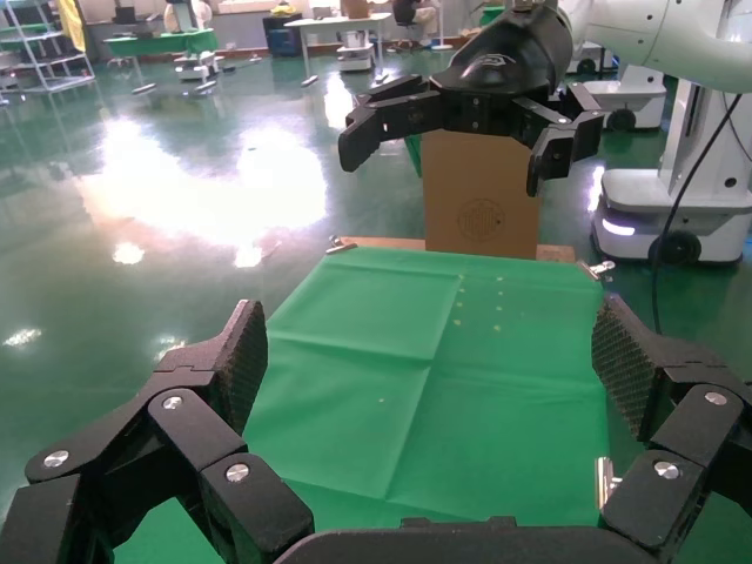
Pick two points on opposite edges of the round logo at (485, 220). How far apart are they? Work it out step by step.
Physical span ≈ 15.1 cm
Endpoints: (458, 214), (502, 225)
Span in pixels = √((502 − 458)² + (225 − 214)²) = 45 px
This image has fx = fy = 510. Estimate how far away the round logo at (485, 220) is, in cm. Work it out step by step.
Distance from the camera = focal length × physical span ÷ span in pixels = 510 × 15.1 ÷ 45 = 171.1 cm
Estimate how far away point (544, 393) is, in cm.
76.2
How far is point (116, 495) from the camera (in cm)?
9.8
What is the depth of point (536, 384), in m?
0.778
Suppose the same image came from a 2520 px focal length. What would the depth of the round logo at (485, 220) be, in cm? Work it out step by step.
Distance from the camera = focal length × physical span ÷ span in pixels = 2520 × 15.1 ÷ 45 = 845.6 cm
